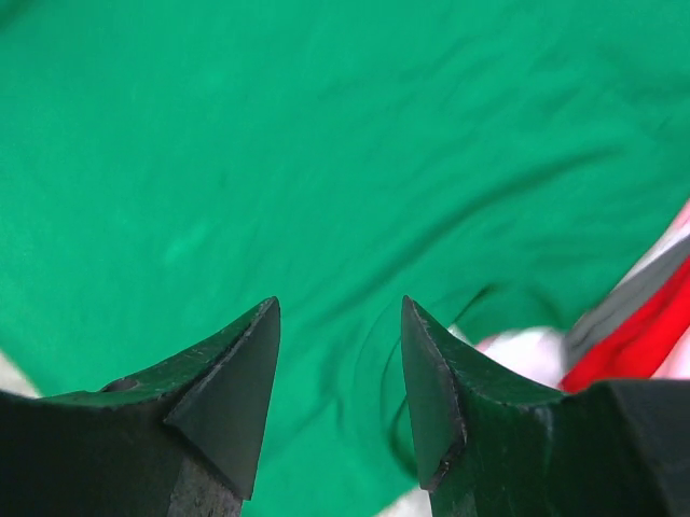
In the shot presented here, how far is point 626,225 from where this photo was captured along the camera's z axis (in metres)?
0.264

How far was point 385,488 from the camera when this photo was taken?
0.305m

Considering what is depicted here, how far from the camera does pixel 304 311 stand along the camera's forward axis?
0.300m

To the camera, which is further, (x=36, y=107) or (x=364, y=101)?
(x=36, y=107)

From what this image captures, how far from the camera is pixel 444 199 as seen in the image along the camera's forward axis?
0.928ft

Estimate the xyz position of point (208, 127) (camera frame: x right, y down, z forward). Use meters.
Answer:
(-0.101, -0.090, 0.295)

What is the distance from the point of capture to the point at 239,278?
11.95 inches

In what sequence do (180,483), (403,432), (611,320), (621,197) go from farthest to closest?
(403,432), (621,197), (611,320), (180,483)

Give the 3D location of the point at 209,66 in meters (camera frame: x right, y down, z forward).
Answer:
(-0.099, -0.132, 0.291)

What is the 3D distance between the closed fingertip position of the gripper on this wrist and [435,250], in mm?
152

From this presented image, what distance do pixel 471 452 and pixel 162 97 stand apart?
314 millimetres

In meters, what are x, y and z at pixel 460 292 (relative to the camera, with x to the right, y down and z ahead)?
(0.072, 0.024, 0.285)

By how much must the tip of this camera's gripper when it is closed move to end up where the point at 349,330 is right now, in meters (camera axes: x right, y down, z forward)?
(0.003, 0.033, 0.148)

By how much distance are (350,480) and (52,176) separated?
31.5 centimetres

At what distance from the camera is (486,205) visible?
28.0 centimetres

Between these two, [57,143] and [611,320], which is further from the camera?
[57,143]

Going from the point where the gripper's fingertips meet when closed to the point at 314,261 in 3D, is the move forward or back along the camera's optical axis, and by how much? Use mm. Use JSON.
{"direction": "forward", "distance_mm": 147}

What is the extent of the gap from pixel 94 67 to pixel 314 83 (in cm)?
16.1

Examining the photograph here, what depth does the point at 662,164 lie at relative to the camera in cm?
26.4

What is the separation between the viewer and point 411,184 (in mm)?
284

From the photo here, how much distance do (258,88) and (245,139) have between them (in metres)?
0.035

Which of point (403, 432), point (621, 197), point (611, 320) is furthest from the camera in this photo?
point (403, 432)

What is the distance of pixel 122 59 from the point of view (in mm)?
297

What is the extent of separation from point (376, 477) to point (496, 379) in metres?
0.264

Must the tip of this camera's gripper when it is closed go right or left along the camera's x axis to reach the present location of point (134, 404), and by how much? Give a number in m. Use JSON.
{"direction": "left", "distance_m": 0.024}

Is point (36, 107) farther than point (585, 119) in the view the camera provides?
Yes

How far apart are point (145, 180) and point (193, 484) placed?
10.96 inches
